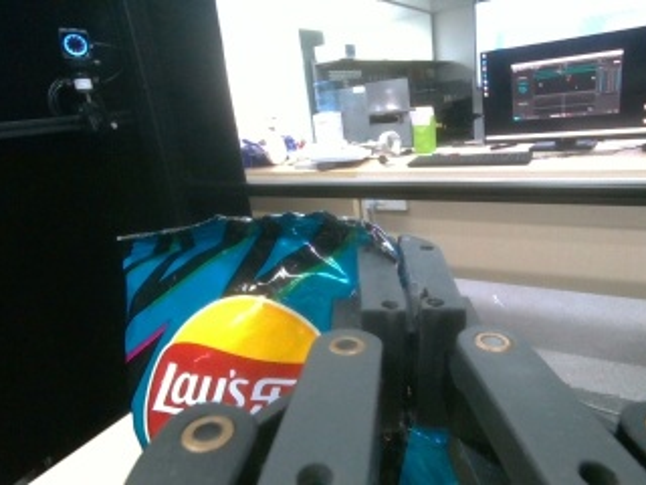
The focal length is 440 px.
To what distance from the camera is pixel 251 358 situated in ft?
0.385

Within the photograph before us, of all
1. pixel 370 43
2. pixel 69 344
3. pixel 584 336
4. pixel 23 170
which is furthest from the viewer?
pixel 370 43

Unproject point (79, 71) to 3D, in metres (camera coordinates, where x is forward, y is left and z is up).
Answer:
(1.249, 0.664, 0.468)

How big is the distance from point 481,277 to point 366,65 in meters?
2.912

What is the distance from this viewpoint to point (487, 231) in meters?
1.481

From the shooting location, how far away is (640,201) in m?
0.829

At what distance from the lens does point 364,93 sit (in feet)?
12.367

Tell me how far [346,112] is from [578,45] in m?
2.551

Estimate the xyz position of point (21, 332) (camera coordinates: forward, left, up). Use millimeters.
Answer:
(1220, 799, -239)

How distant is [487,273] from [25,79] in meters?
1.507

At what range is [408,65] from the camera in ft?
13.365

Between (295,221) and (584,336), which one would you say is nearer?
(295,221)

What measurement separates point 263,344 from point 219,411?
57 millimetres

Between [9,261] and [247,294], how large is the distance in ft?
4.313

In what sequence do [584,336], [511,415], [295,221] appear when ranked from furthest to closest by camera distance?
1. [584,336]
2. [295,221]
3. [511,415]

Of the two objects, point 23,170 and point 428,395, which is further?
point 23,170

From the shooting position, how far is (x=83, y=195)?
4.320 feet

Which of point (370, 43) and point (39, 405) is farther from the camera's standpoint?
point (370, 43)

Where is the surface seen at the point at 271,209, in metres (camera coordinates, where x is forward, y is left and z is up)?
(1.931, 0.220, 0.144)

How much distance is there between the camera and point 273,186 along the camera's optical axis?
4.359ft

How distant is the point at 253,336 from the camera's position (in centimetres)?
12.0

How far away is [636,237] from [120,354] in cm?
164.9

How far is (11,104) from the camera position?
1.185 m
